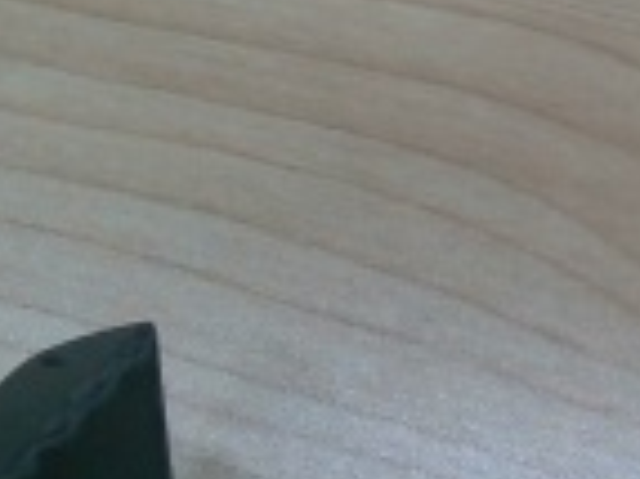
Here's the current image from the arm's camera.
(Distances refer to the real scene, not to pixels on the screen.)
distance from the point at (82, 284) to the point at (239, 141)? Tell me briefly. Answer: Close to 3 centimeters.
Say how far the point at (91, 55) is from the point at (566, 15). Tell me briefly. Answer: Around 7 centimeters.
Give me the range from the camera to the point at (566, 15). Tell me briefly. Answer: Maybe 14 centimeters.
